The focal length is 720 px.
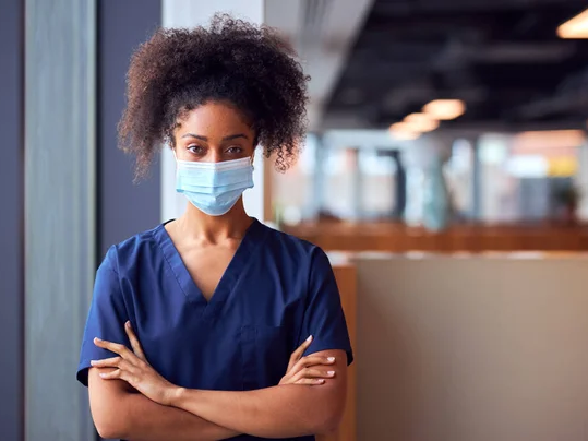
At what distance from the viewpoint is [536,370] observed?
2567 mm

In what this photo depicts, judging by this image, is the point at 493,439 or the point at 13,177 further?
the point at 493,439

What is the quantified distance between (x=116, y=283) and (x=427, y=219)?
183 inches

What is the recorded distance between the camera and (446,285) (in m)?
2.56

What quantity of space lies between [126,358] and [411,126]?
32.5 ft

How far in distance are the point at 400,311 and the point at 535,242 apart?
9.93 feet

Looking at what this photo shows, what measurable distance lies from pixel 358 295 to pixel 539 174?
550 inches

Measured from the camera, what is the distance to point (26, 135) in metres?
1.94

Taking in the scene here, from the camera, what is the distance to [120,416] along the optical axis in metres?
1.23

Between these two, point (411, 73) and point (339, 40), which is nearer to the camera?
point (339, 40)

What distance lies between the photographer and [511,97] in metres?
10.3

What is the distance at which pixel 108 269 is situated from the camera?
134cm

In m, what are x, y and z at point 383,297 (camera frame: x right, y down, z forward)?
(0.32, 0.27, 2.55)

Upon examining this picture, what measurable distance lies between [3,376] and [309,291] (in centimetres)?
104

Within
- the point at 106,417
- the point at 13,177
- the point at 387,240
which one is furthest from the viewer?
the point at 387,240

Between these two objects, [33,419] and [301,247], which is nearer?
[301,247]

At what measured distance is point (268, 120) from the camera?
4.62ft

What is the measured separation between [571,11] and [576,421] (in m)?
3.18

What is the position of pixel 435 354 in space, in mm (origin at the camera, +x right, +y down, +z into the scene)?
(506, 477, 2558)

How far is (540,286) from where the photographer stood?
258 centimetres

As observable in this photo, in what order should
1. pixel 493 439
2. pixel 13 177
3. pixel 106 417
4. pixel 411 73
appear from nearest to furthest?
1. pixel 106 417
2. pixel 13 177
3. pixel 493 439
4. pixel 411 73

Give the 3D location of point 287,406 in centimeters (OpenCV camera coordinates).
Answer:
(-1, 32, 125)

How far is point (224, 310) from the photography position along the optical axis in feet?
4.32
